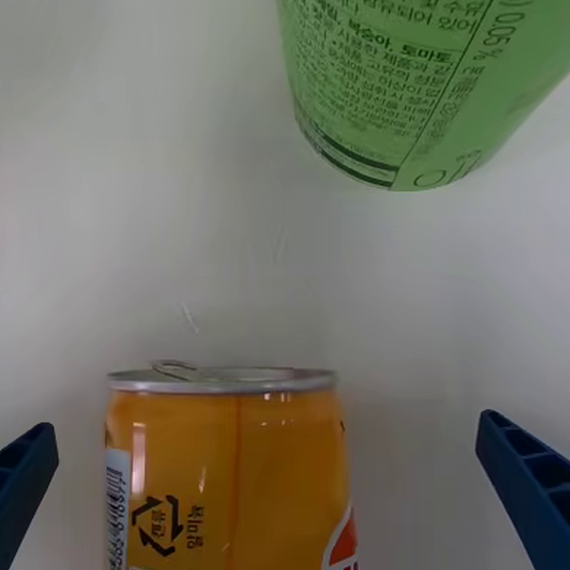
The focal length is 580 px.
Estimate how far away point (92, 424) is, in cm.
15.8
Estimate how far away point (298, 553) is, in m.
0.109
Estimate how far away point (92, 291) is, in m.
0.163
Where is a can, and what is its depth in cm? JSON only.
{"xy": [228, 531], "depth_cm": 10.2}
